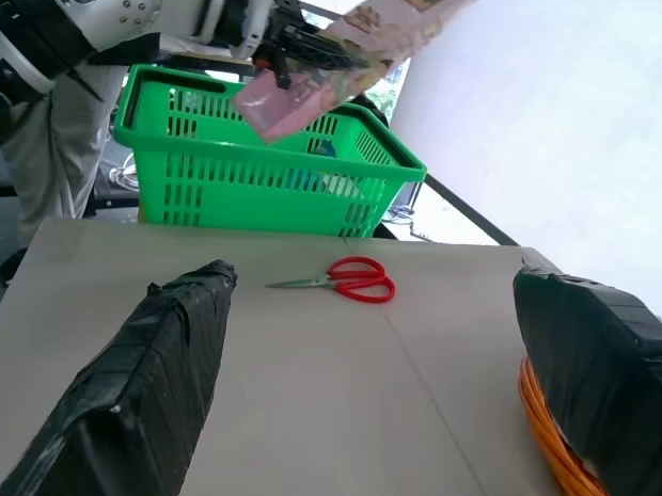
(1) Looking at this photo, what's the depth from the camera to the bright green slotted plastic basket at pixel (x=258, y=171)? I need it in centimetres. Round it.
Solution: Around 52 cm.
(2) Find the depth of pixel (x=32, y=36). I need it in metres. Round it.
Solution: 0.28 m or so.
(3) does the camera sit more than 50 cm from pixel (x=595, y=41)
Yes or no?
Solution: yes
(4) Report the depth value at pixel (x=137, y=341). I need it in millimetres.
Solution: I'd estimate 64 mm.
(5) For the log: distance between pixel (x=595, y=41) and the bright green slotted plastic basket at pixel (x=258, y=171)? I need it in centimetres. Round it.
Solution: Just about 74 cm.
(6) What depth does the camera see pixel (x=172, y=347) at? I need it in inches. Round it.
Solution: Pixel (x=172, y=347) sits about 3 in away.
